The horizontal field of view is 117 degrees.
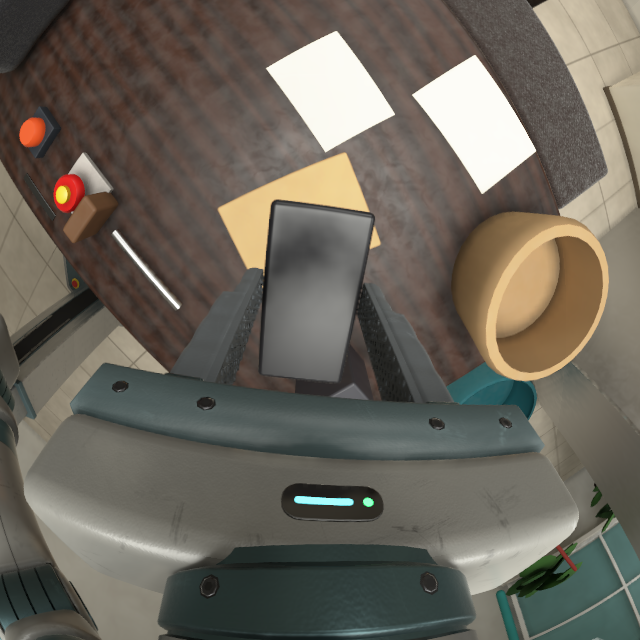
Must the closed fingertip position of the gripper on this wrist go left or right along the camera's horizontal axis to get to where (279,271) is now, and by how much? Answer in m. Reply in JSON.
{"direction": "left", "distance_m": 0.020}

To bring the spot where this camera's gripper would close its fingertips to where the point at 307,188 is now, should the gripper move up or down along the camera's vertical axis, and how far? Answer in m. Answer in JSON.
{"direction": "up", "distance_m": 0.218}

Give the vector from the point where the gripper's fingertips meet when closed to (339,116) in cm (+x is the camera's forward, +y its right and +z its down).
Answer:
(26.9, 4.0, -34.3)

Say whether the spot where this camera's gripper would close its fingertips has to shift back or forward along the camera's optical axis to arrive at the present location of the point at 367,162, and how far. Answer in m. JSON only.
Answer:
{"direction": "forward", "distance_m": 0.313}

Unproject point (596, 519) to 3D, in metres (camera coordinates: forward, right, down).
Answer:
(1.891, 2.918, 2.105)

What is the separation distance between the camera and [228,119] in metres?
0.474

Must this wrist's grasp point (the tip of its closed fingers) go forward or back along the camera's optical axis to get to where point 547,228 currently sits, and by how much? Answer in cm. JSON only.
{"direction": "forward", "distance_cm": 19.1}

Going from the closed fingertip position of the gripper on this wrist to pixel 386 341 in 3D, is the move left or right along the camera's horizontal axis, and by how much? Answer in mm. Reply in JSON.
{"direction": "right", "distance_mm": 36}

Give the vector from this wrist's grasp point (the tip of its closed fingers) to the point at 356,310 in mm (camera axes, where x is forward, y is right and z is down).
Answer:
(4, 30, 12)

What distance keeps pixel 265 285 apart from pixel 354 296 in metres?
0.059

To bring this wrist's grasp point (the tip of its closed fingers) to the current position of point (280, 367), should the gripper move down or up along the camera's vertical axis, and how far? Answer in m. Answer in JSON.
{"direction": "down", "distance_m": 0.054}

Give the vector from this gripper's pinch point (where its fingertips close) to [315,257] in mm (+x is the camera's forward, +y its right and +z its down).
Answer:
(-15, 3, -20)

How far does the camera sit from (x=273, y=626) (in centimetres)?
2.5

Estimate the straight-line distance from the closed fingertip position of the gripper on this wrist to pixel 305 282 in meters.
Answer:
0.010

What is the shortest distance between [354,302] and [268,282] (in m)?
0.058

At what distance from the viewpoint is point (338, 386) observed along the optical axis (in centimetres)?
56.2

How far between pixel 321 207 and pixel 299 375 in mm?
122

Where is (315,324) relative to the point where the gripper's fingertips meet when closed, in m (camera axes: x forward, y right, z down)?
(0.006, 0.002, 0.022)

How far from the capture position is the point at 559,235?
0.401m

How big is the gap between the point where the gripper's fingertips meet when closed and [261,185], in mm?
413
